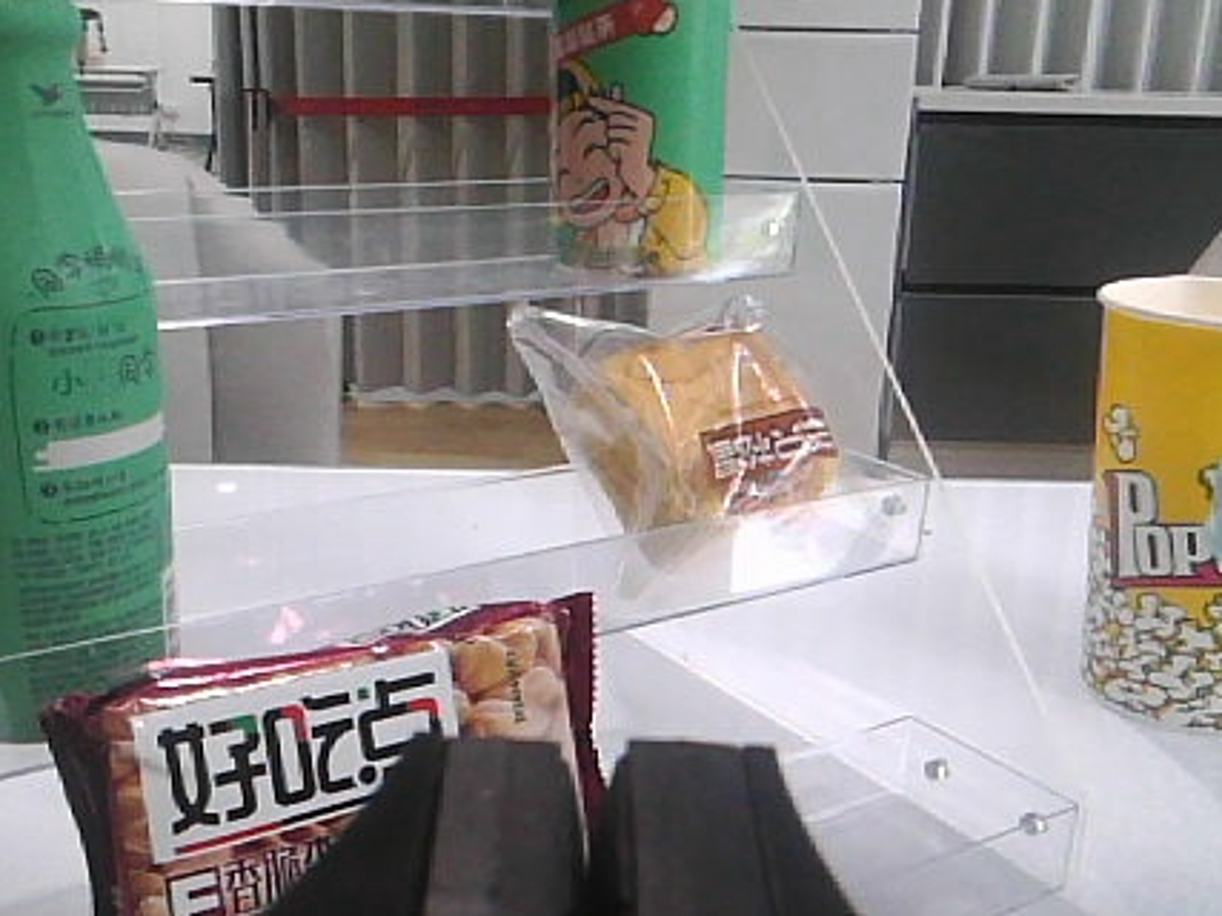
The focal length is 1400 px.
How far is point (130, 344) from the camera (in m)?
0.343
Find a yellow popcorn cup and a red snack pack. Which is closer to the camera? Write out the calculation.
Yellow popcorn cup: pixel (1211, 362), depth ≈ 54.6 cm
Red snack pack: pixel (213, 777), depth ≈ 32.7 cm
Comparison: 32.7 < 54.6
Closer: red snack pack
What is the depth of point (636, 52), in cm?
48.4
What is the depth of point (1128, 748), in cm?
59.1
